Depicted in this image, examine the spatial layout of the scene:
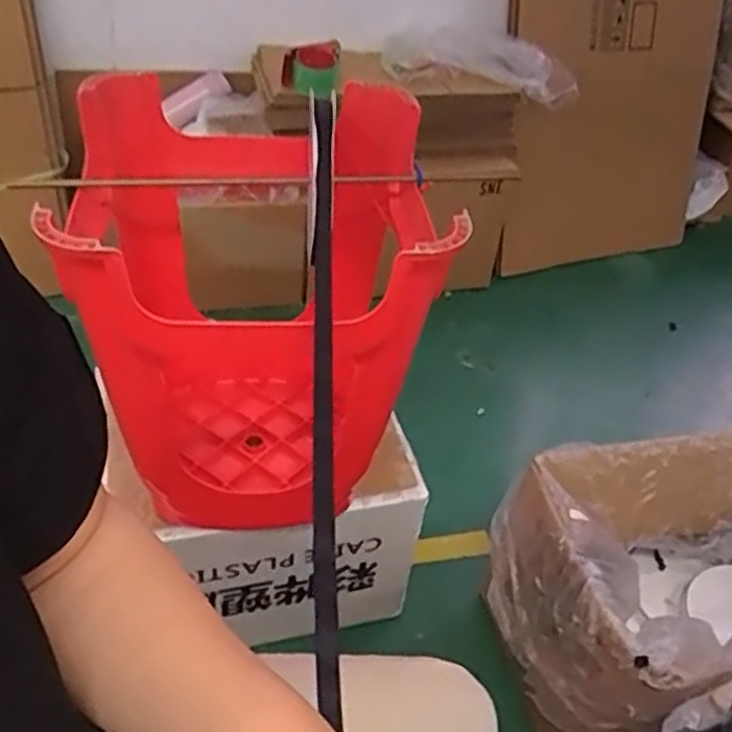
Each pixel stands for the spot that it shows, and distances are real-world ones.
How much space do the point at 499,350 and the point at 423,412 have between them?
0.307 meters

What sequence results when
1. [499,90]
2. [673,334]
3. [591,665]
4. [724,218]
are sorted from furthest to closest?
[724,218] > [673,334] > [499,90] > [591,665]

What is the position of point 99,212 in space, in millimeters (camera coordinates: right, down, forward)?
(-304, -175, 854)

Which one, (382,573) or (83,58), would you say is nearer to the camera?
(382,573)

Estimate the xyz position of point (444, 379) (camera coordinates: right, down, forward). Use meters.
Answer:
(0.174, 0.030, 1.678)

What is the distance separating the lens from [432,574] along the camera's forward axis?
133.5cm

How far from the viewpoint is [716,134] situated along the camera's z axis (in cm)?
212.5

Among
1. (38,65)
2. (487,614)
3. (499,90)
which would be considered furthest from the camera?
(499,90)

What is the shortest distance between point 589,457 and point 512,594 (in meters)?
0.221

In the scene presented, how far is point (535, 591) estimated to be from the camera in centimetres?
100.2

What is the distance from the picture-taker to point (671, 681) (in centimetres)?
81.9

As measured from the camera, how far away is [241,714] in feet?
1.086

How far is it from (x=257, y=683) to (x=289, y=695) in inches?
0.63

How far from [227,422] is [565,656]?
537mm

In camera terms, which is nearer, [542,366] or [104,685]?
[104,685]

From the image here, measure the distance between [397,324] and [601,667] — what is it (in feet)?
1.610

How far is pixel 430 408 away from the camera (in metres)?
1.617

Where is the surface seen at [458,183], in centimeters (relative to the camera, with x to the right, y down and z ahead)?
(23.7, -46.8, 192.9)

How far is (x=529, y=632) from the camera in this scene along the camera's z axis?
1028mm

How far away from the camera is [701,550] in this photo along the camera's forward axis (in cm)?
119.0

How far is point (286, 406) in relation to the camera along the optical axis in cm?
108.3

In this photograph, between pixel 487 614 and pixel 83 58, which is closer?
pixel 487 614

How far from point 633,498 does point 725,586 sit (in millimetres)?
261
